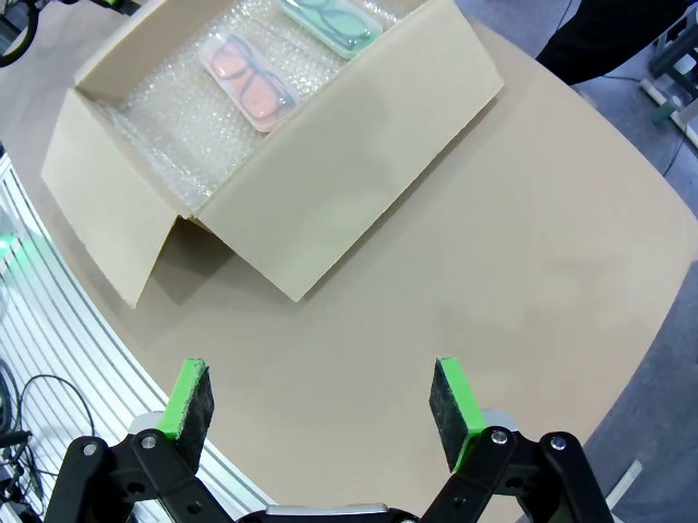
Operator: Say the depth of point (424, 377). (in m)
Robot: About 0.378m.
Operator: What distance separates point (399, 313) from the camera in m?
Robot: I'd estimate 0.389m.
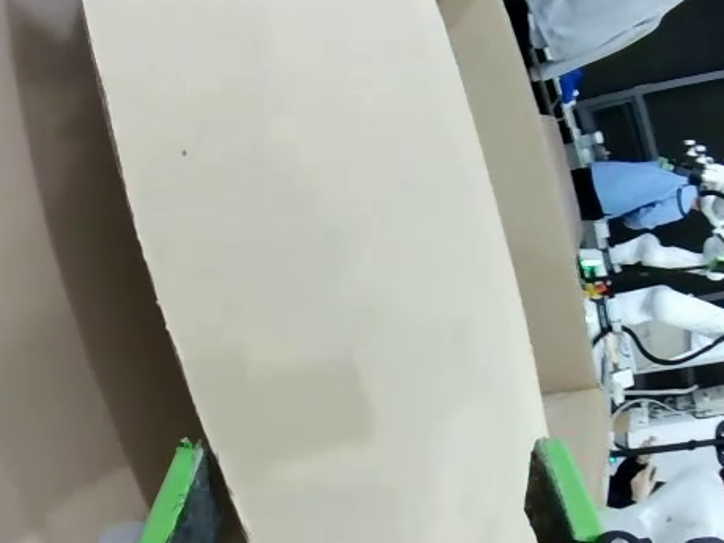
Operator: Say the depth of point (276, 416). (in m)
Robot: About 0.151m.
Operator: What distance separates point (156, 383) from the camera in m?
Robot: I'd estimate 0.181m.
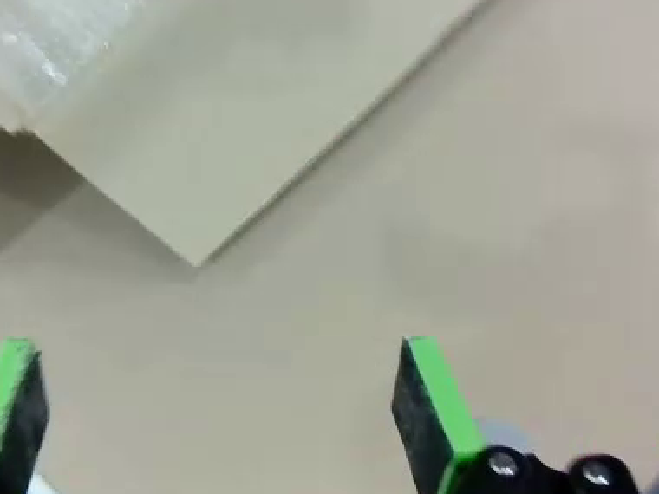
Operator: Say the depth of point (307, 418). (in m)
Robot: About 0.380m.
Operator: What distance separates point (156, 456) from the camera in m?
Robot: I'd estimate 0.376m.
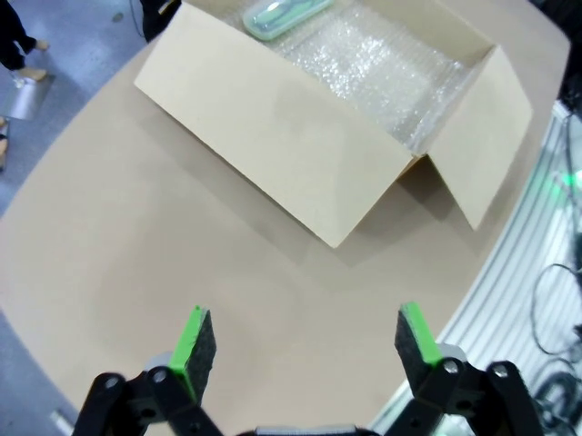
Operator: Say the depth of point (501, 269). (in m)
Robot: About 0.542m.
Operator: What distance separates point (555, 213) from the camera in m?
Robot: I'd estimate 0.580m.
